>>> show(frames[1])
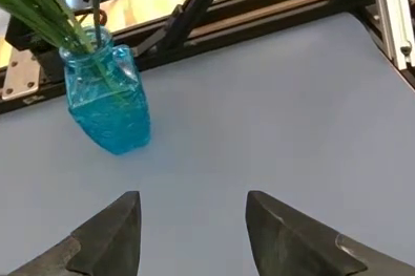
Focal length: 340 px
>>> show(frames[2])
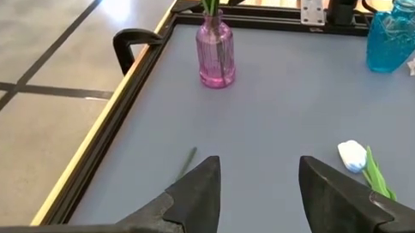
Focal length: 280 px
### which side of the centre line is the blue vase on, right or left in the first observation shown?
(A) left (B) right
(A)

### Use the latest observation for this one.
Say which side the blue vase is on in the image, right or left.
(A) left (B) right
(B)

